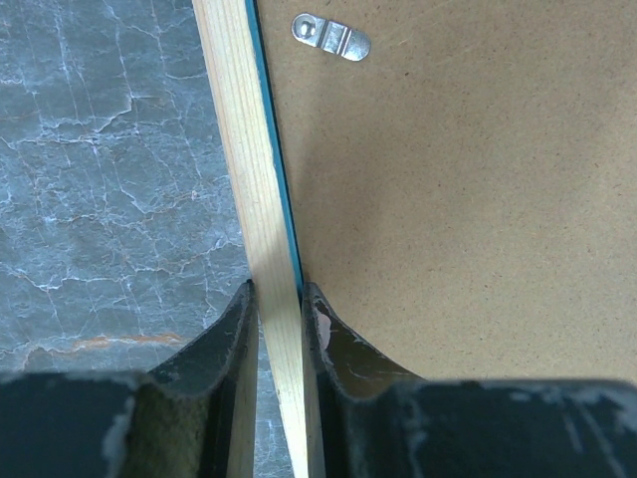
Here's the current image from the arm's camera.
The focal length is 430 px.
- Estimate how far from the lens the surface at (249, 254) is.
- around 15.4 cm
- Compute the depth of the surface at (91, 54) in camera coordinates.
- around 13.9 cm
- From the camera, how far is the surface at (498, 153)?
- around 13.7 cm
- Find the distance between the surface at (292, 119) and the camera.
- around 14.0 cm
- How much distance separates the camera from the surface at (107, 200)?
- around 15.7 cm
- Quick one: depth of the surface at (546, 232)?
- around 14.4 cm
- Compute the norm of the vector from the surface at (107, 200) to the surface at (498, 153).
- around 13.7 cm
